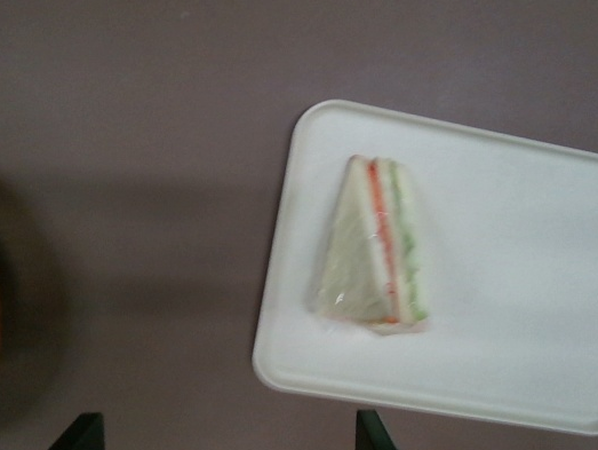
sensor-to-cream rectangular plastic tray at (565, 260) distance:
410 mm
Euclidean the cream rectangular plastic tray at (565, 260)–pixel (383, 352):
188 mm
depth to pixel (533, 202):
399 mm
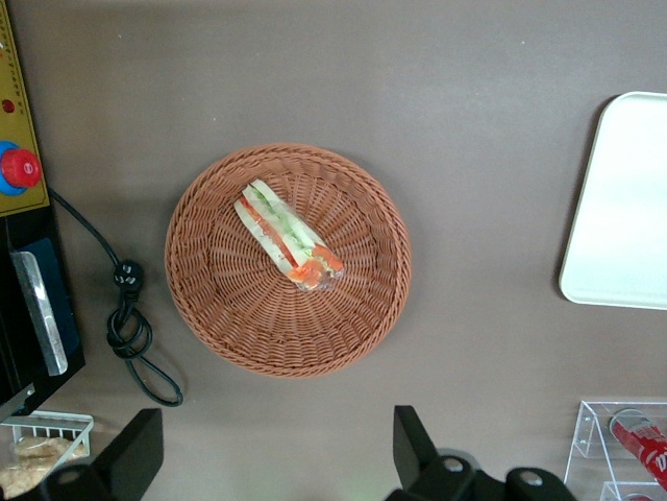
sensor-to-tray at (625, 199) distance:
508 mm
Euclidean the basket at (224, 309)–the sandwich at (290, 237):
165 mm
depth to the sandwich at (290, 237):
431 mm
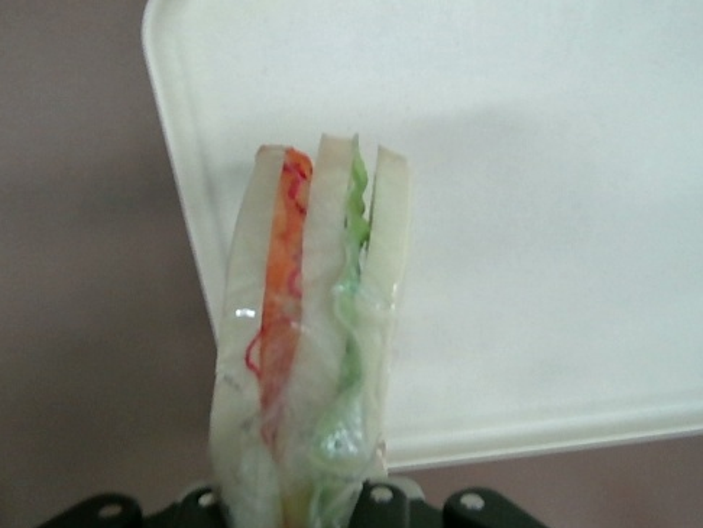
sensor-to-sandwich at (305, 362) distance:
122 mm
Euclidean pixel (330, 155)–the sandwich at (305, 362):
57 mm
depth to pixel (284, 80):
257 mm
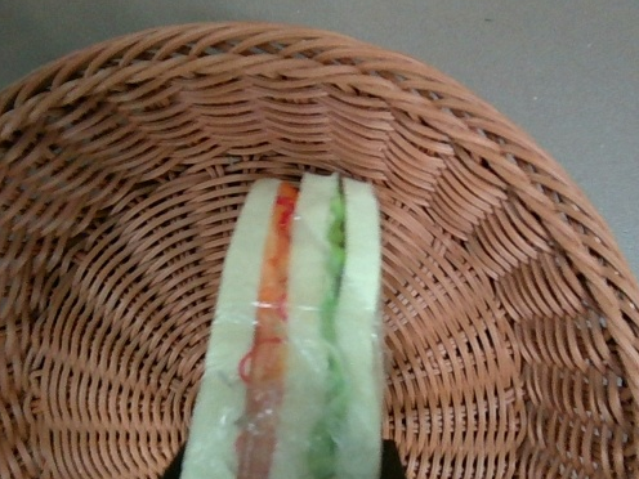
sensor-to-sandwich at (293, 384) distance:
133 mm
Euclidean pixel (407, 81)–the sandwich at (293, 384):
100 mm
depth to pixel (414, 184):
186 mm
